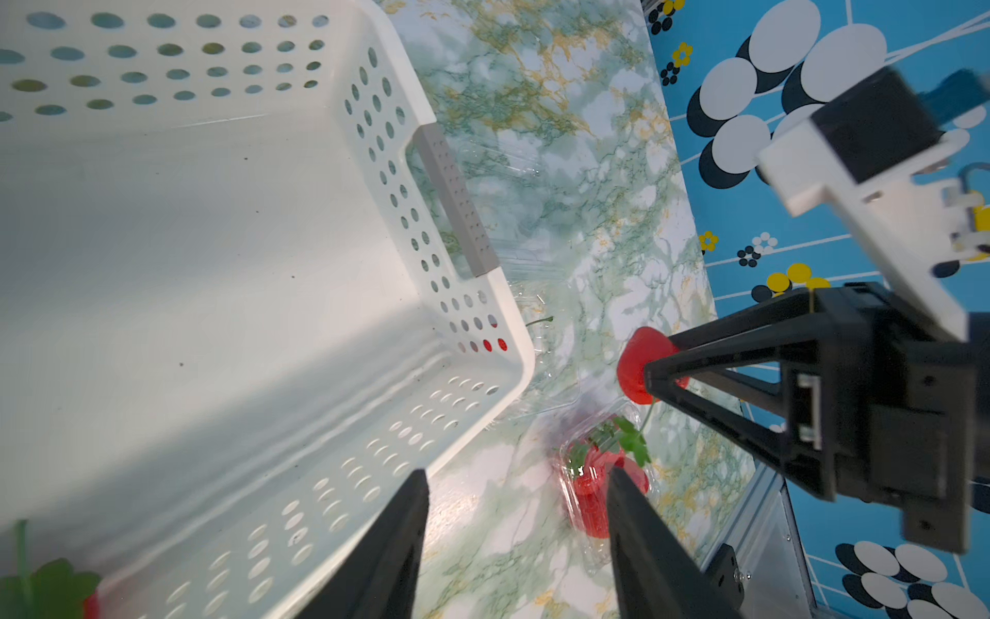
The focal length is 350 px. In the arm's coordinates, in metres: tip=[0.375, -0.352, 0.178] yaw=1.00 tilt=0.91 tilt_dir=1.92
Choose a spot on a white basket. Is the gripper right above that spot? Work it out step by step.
White basket: pixel (242, 316)
Where the gripper would land: (355, 422)
Gap right in the image ~ -0.064 m
Gap up in the image ~ 0.057 m
Image right, in the arm's axes = (cos(yaw), sin(yaw)) = (cos(1.00), sin(1.00)) = (0.540, 0.841)
Image up, in the arm's axes = (-sin(yaw), cos(yaw)) = (-0.841, 0.540)
Move = gap right * image right + gap up * image up = -0.064 * (0.540, 0.841) + 0.057 * (-0.841, 0.540) = (-0.082, -0.023) m
Goal = tip + move = (0.375, -0.352) + (-0.082, -0.023) = (0.293, -0.375) m
Distance to move = sqrt((-0.082)**2 + (-0.023)**2) = 0.085 m
Lined up (within 0.02 m)? 0.085 >= 0.02, so no
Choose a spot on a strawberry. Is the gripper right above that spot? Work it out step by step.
Strawberry: pixel (651, 346)
Where the gripper would land: (355, 422)
Gap right in the image ~ 0.124 m
Gap up in the image ~ 0.042 m
Image right, in the arm's axes = (cos(yaw), sin(yaw)) = (cos(1.00), sin(1.00)) = (0.540, 0.841)
Image up, in the arm's axes = (-sin(yaw), cos(yaw)) = (-0.841, 0.540)
Move = gap right * image right + gap up * image up = 0.124 * (0.540, 0.841) + 0.042 * (-0.841, 0.540) = (0.032, 0.127) m
Goal = tip + move = (0.375, -0.352) + (0.032, 0.127) = (0.407, -0.225) m
Distance to move = sqrt(0.032**2 + 0.127**2) = 0.131 m
Lined up (within 0.02 m)? 0.131 >= 0.02, so no
